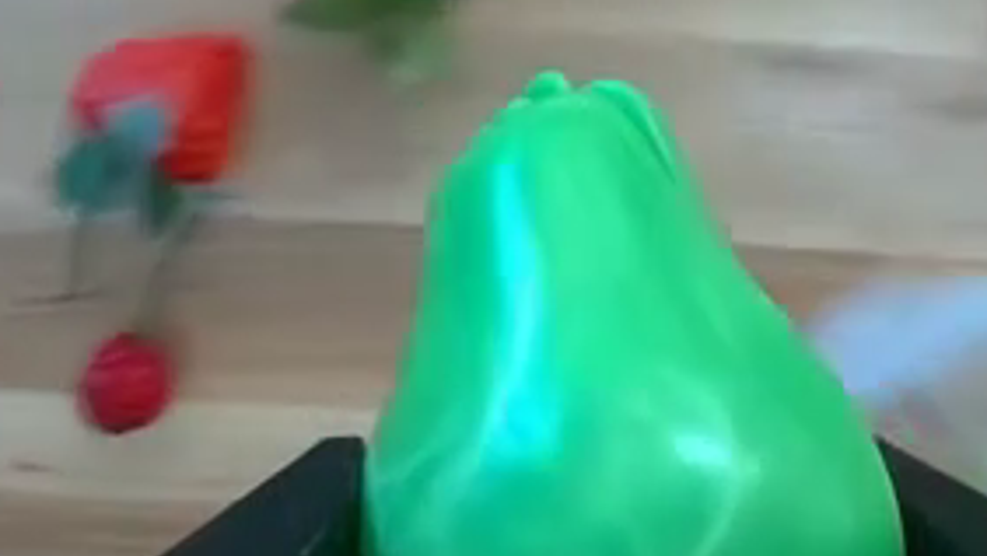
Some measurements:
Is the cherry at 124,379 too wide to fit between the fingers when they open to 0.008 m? yes
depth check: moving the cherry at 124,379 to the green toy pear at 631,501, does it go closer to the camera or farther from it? closer
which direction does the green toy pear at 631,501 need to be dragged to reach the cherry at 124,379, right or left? left
